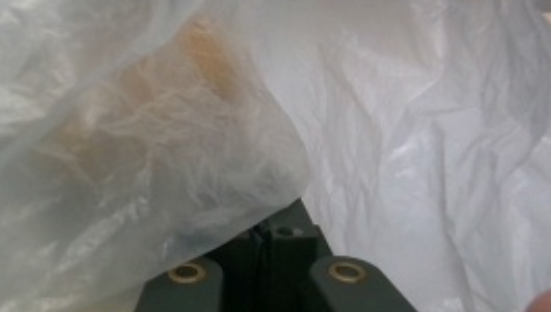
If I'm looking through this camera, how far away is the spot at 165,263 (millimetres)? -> 79
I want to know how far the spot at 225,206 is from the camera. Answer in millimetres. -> 88
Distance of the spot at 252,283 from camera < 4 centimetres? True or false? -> False
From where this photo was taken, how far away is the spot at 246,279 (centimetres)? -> 8.4
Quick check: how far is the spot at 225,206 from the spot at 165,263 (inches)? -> 0.6
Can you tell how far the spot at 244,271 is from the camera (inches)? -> 3.3
